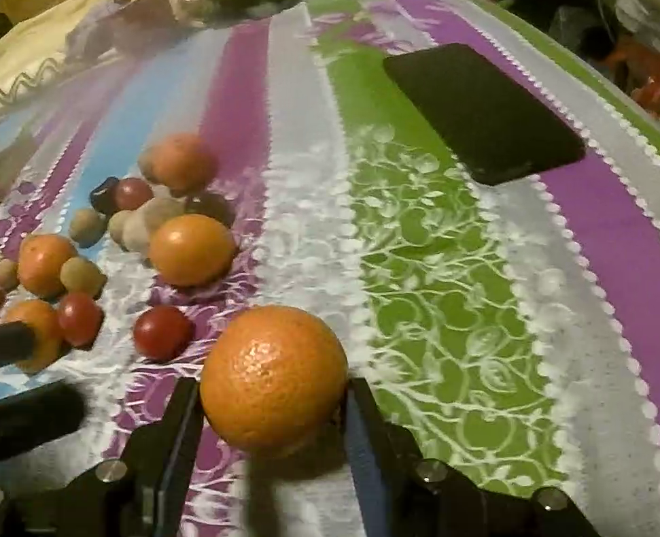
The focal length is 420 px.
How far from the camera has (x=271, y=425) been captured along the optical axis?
0.324 feet

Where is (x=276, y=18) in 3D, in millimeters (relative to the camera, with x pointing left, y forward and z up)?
(60, 496, 344)

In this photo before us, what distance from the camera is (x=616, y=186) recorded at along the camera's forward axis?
17.7 centimetres

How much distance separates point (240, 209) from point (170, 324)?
0.278 feet

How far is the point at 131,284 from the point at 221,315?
6.8 centimetres

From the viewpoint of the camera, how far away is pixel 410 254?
18.1 centimetres

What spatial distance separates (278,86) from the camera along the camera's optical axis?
330mm

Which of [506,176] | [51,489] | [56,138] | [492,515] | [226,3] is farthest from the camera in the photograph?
[226,3]

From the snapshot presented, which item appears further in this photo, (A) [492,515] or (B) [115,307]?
(B) [115,307]

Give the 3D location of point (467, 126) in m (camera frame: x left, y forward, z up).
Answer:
(-0.083, 0.227, 0.083)

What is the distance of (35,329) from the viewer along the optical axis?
0.597ft

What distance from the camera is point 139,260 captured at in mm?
230

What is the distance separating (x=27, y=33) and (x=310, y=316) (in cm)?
152.6

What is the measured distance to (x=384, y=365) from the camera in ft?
0.489

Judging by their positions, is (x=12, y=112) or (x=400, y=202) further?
(x=12, y=112)

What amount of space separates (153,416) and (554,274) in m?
0.176

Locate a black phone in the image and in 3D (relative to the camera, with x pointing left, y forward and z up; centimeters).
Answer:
(483, 110), at (-9.8, 23.5, 9.7)

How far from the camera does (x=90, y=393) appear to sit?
0.548ft
